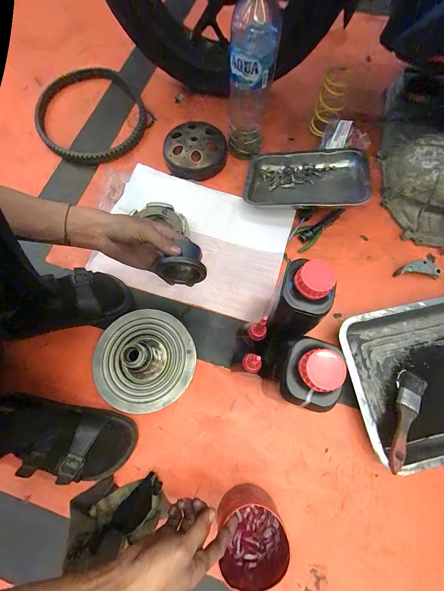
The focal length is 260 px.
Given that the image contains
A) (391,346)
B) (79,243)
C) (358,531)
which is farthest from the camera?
(391,346)

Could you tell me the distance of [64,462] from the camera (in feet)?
1.323

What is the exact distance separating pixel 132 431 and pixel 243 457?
19.6 centimetres

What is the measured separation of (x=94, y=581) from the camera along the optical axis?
269mm

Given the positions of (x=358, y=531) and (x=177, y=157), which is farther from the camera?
(x=177, y=157)

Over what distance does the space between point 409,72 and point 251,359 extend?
716mm

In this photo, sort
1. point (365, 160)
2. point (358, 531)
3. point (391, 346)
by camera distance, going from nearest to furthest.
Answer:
point (358, 531), point (391, 346), point (365, 160)

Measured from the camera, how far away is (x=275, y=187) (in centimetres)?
63.4

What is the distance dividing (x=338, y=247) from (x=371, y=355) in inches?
9.42

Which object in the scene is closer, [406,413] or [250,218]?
[406,413]

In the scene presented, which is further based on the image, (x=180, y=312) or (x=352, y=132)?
(x=352, y=132)

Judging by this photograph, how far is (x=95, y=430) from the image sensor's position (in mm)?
436

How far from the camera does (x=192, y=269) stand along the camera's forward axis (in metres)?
0.348

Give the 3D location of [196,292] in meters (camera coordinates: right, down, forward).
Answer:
(-0.054, -0.006, 0.545)

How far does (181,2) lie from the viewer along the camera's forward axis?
0.750m

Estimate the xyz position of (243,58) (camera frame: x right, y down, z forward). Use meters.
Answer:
(0.039, -0.436, 0.476)

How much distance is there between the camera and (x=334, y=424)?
45.9cm

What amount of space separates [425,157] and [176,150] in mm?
569

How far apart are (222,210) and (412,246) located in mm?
436

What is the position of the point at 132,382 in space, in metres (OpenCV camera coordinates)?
(-0.160, 0.156, 0.467)

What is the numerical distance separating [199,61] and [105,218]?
70.3 centimetres

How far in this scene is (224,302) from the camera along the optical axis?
0.535m

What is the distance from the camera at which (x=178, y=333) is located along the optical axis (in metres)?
0.489
